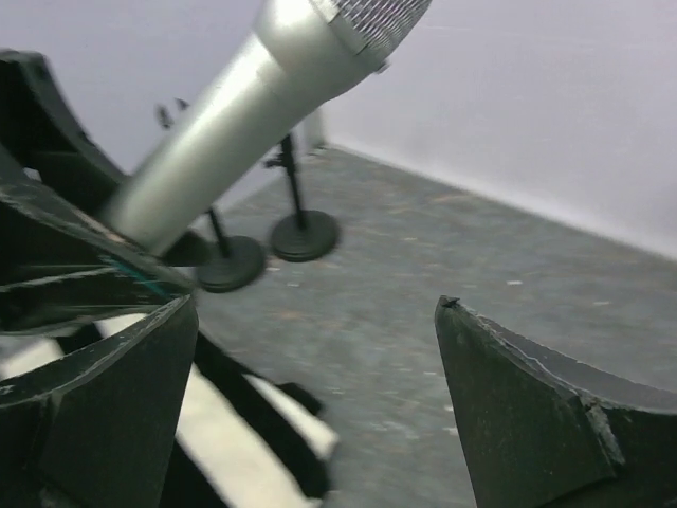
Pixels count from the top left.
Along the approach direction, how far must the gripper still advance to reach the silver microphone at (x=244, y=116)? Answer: Around 6.1 centimeters to go.
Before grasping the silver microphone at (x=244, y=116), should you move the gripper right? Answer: nope
